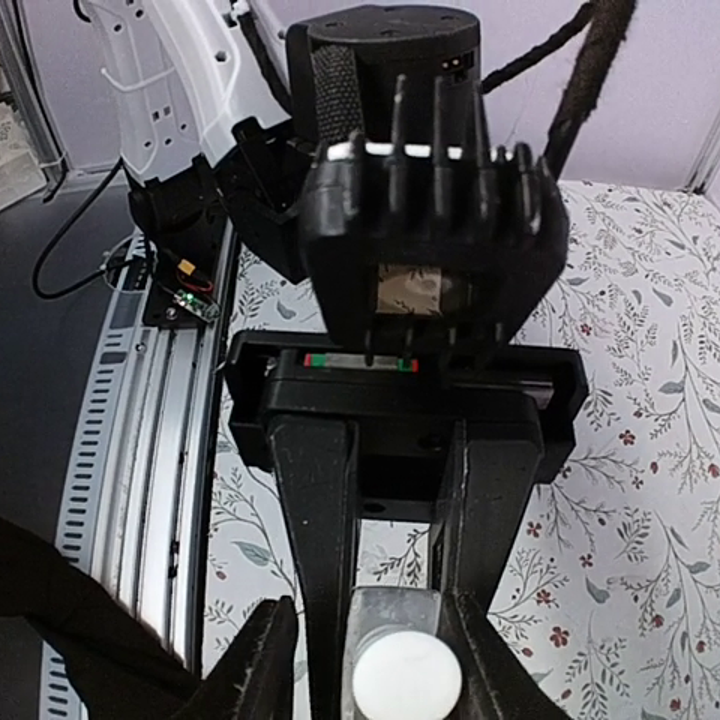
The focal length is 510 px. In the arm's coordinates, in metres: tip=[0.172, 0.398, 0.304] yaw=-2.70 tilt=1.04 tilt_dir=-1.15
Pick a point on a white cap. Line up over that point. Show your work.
White cap: pixel (407, 675)
Where the gripper would land: (364, 618)
Offset right in the picture ≈ 0.005 m
Offset up in the picture ≈ -0.011 m
Picture right, in the arm's axes = (cos(yaw), sin(yaw)) = (cos(-2.70), sin(-2.70)) = (-0.904, -0.427)
Picture up, in the arm's axes = (-sin(yaw), cos(yaw)) = (0.427, -0.904)
Move = offset right × picture right + offset up × picture up = 0.005 × (-0.904, -0.427) + (-0.011) × (0.427, -0.904) = (-0.009, 0.008) m
Goal = tip + move = (0.172, 0.398) + (-0.009, 0.008) = (0.163, 0.406) m
Length of the move = √((-0.009)² + 0.008²) = 0.012 m
Already lined up (within 0.02 m)? 0.012 < 0.02, so yes
